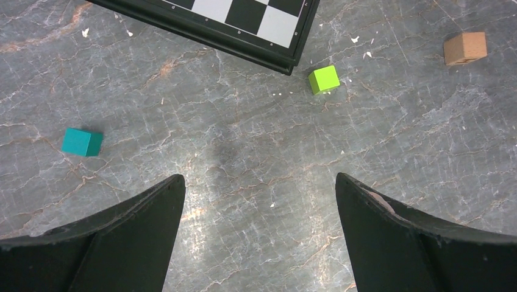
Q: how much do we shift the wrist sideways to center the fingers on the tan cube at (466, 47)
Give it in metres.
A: Estimate: 0.245 metres to the right.
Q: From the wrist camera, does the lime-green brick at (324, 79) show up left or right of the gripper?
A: It's right for the lime-green brick at (324, 79).
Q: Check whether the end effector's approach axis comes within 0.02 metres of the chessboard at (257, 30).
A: Yes
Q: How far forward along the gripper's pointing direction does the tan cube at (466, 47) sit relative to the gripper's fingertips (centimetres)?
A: Around 20.6 centimetres to go.
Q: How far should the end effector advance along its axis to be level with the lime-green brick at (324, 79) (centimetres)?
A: Still 16.5 centimetres.
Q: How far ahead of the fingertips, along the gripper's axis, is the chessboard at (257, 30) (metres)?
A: Around 0.188 metres forward.
